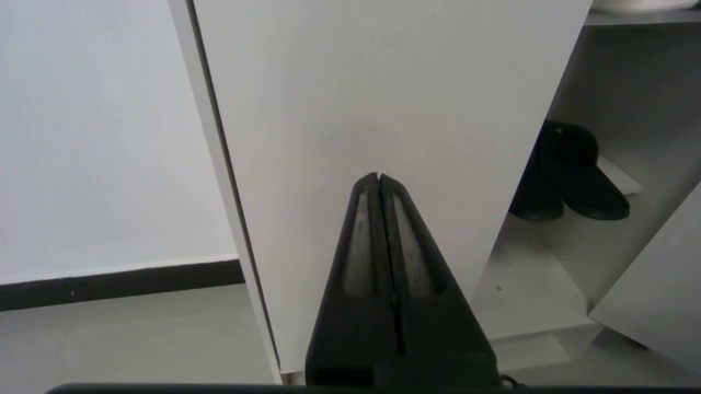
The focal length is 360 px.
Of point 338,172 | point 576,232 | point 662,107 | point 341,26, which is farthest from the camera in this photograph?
point 576,232

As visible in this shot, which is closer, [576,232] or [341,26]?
[341,26]

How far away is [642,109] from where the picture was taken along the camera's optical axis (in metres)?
0.44

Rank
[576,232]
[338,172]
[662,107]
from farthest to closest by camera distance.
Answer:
[576,232] → [662,107] → [338,172]

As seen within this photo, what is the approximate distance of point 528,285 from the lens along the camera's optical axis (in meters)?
0.58

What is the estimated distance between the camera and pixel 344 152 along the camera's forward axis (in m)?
0.24

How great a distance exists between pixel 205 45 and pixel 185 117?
14.04 inches

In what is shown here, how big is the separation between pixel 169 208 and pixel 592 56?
68.5cm

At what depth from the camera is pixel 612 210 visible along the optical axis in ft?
1.28

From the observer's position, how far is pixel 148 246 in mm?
635

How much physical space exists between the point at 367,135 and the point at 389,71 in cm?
4.1

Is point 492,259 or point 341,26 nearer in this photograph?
point 341,26

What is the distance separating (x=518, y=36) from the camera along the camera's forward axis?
0.22 m

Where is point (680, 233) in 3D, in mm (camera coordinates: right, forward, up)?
(363, 391, -35)

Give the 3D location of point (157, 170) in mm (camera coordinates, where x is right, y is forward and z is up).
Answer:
(-292, 544, 48)

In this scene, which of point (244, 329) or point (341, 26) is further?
point (244, 329)

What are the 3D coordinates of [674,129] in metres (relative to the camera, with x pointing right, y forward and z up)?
(0.364, 0.400, 0.080)

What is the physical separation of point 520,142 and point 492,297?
1.192 feet

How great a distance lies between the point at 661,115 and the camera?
413 mm

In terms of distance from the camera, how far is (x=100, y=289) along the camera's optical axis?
2.194 ft

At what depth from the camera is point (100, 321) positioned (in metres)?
0.66

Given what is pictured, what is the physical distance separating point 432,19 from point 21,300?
33.20 inches

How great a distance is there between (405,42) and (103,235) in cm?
62.1
